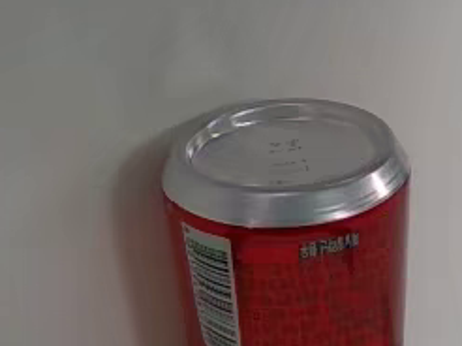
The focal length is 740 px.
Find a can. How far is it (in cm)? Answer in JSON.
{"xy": [290, 254], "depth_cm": 13.8}
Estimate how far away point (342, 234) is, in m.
0.138
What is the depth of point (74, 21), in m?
0.139
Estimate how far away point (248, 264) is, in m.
0.139
